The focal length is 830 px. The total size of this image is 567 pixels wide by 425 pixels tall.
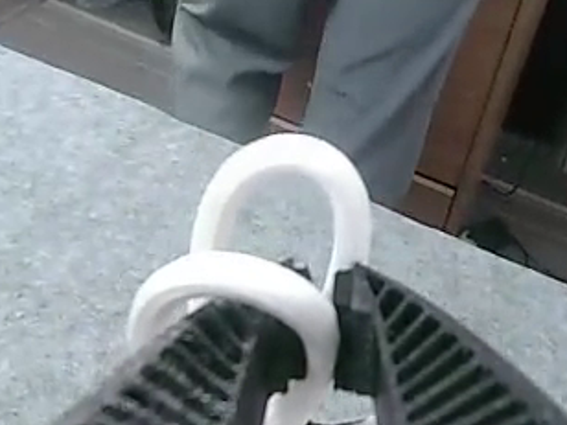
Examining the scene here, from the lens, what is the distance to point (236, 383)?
108mm

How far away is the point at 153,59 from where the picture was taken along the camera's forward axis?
1799 mm

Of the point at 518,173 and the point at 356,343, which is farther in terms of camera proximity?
the point at 518,173

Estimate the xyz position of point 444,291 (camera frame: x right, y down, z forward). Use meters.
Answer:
(0.100, 0.049, 0.516)

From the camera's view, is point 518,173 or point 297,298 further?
point 518,173

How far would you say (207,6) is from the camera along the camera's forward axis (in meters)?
0.92

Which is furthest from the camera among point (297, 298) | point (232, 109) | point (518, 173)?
point (518, 173)

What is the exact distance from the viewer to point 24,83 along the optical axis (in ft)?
2.03

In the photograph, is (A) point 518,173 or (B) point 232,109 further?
(A) point 518,173

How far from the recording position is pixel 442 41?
90.1 cm

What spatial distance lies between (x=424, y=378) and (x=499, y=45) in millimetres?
1220

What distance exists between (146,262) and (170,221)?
3.5 centimetres

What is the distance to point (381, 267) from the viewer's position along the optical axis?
525mm

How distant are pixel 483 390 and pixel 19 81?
0.57 m

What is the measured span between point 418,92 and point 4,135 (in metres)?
0.51

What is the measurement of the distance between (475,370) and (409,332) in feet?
0.04

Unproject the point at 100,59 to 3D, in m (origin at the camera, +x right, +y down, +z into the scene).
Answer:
(-0.381, -0.320, 1.779)

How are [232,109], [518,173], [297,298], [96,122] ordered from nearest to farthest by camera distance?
1. [297,298]
2. [96,122]
3. [232,109]
4. [518,173]

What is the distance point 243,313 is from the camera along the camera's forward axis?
0.12m

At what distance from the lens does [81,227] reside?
529 mm

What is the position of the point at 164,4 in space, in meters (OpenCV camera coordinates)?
(-0.262, -0.459, 1.852)

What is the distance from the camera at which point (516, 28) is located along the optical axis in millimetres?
1218

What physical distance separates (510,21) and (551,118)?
0.50 meters
